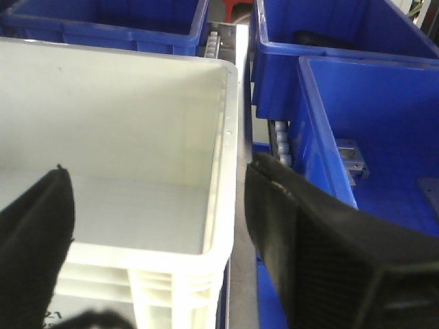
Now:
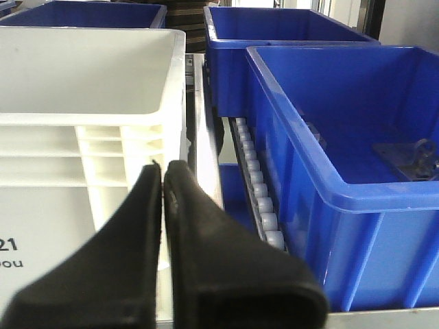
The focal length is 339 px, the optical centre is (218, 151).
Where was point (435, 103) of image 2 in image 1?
out of view
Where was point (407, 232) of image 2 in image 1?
out of view
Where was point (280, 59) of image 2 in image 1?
[334, 74]
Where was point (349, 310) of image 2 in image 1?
out of view
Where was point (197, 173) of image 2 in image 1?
hidden
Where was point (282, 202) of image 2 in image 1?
hidden
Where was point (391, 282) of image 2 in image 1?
out of view
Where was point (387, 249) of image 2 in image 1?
out of view
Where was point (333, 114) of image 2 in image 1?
[381, 133]
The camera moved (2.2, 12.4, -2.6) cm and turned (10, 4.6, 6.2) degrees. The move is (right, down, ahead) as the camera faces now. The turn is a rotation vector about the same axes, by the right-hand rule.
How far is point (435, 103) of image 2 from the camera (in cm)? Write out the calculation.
Same point in image 1: out of view, so can't triangulate
Depth by eye ≈ 57.6 cm
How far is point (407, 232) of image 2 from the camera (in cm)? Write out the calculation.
Same point in image 1: out of view, so can't triangulate
Depth by eye ≈ 27.7 cm
